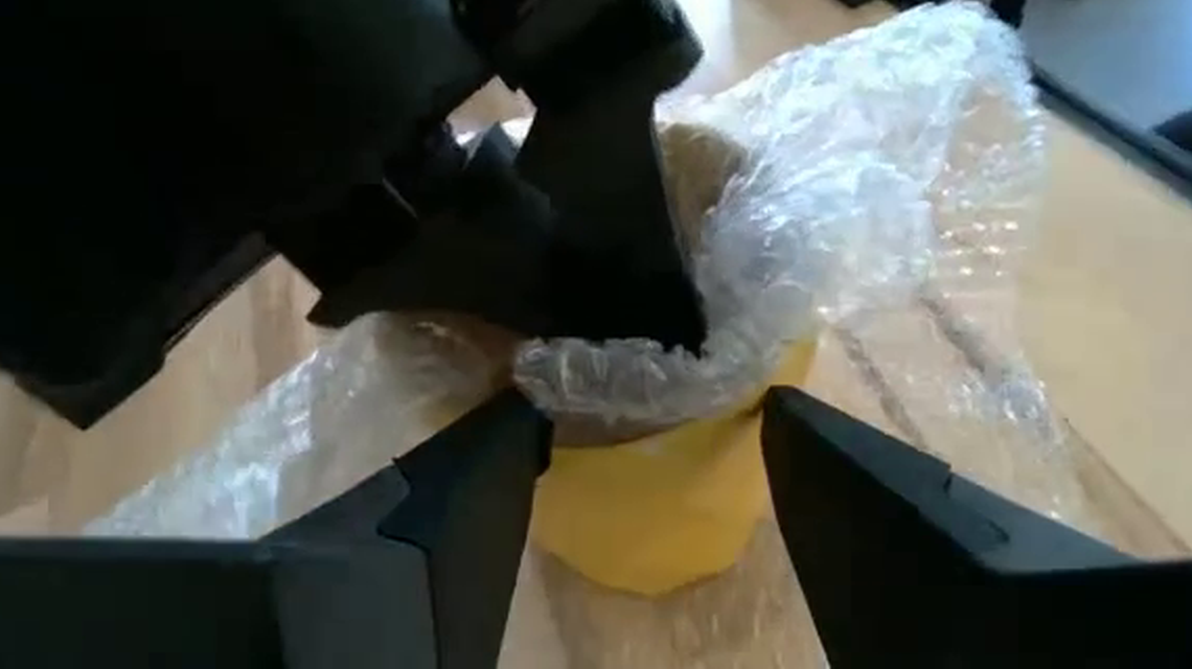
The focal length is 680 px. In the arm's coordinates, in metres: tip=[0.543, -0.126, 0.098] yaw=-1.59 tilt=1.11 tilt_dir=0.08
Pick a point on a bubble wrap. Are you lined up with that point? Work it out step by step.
Bubble wrap: at (615, 368)
Spot straight below the gripper: (651, 417)
Error right in the picture ≈ -0.004 m
Error up in the picture ≈ 0.002 m
Picture right, in the arm's axes = (cos(yaw), sin(yaw)) = (cos(-1.59), sin(-1.59)) = (-0.019, -1.000)
Picture up, in the arm's axes = (-sin(yaw), cos(yaw)) = (1.000, -0.019)
Move = error right × picture right + error up × picture up = -0.004 × (-0.019, -1.000) + 0.002 × (1.000, -0.019) = (0.002, 0.004) m
Goal = tip + move = (0.543, -0.126) + (0.002, 0.004) = (0.545, -0.122) m
Length of the move = √(0.002² + 0.004²) = 0.004 m
Lined up (within 0.02 m)? 0.004 < 0.02, so yes
